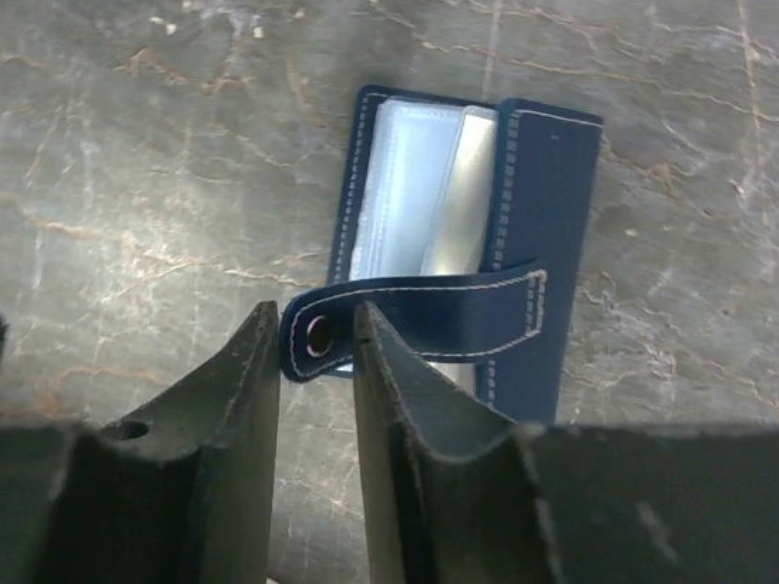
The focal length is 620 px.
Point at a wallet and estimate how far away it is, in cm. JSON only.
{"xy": [470, 171], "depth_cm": 18.4}
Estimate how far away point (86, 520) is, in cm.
4.7
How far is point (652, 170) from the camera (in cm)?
20.9
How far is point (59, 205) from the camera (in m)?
0.230
